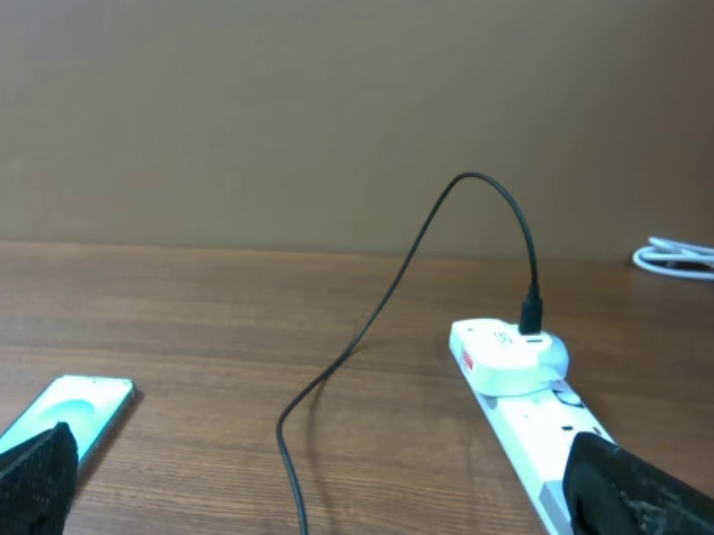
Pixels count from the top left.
Prompt: What distance separates point column 314, row 480 from point column 160, row 386, in centimeters? Answer in JSON.
Response: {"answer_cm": 15.3}

Prompt: Could you work out the distance between point column 234, row 96 and point column 592, row 222, in centimeters? Answer in JSON.
Response: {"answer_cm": 44.0}

Prompt: Estimate the distance from the camera to point column 695, row 272. In centimeters, please. Answer in JSON.
Response: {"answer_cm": 59.7}

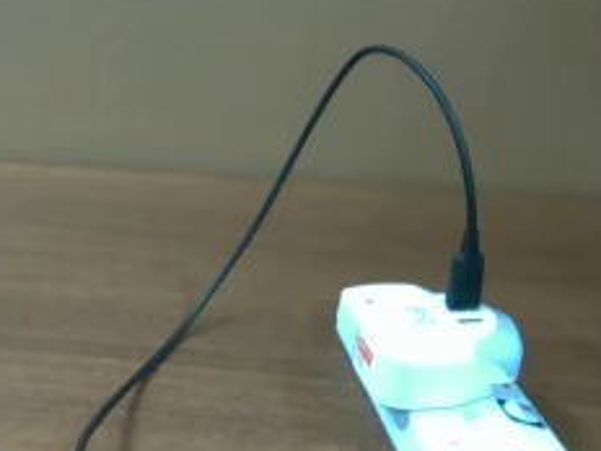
Prompt: What distance separates point column 14, row 447 from point column 60, row 265, in centimeters? Answer in JSON.
Response: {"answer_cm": 15.8}

Prompt: Could you work out the distance between point column 262, row 138 and point column 330, row 447, in centimeters? Answer in JSON.
Response: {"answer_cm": 30.1}

Prompt: Estimate the distance from the camera to point column 550, row 447. In centimeters, please. Answer in JSON.
Response: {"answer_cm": 36.1}

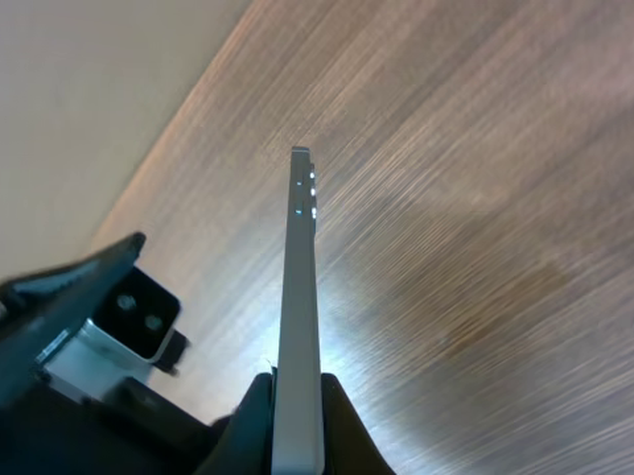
Prompt: What distance separates point column 342, row 56 from point column 74, row 403, in centimeters? Answer in JSON.
Response: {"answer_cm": 32.8}

Prompt: Could you work out the distance between point column 514, row 131 and point column 506, row 301, in centimeters? Answer in JSON.
Response: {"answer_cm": 11.3}

Prompt: Estimate the distance from the camera to point column 354, row 131. In centimeters, please. Answer in JSON.
Response: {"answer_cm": 36.1}

